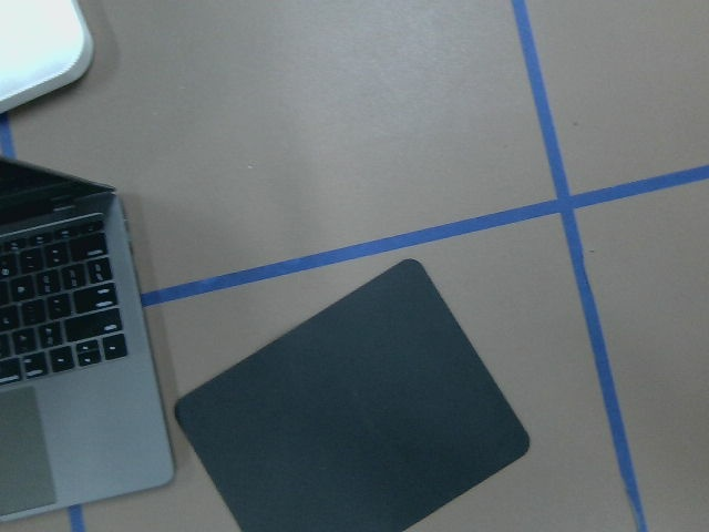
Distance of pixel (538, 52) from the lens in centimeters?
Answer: around 37.8 cm
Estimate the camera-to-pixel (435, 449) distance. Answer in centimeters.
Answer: around 36.4 cm
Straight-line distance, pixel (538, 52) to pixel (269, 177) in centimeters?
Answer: around 22.0 cm
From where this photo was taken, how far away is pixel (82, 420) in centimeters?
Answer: around 36.0 cm
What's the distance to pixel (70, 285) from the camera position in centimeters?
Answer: around 36.5 cm
